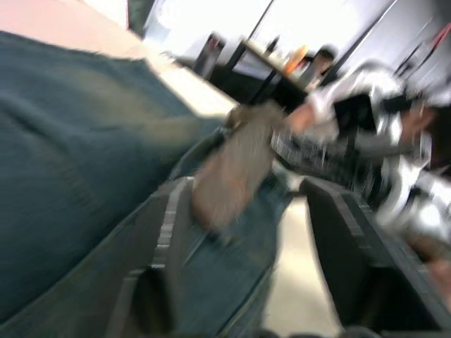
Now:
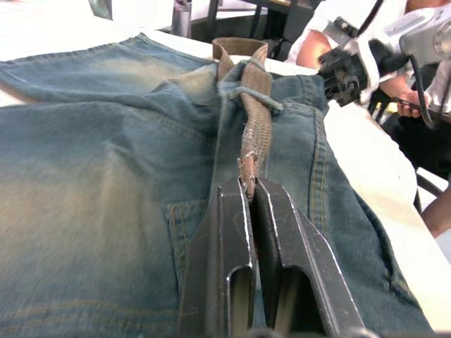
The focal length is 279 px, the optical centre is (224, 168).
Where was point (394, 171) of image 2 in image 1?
hidden
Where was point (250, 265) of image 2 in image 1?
on the gripper
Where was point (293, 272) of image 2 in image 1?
on the gripper
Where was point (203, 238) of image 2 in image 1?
on the gripper
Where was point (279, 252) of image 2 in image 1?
on the gripper
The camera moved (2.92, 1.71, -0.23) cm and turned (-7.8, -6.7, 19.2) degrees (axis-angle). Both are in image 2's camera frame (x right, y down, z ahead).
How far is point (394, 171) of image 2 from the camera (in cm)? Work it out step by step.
In image 1: hidden, so can't triangulate
Estimated depth ~ 32.0 cm
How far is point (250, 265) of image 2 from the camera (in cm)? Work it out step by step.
In image 1: it moves with the camera, so can't triangulate
Estimated depth ~ 5.8 cm
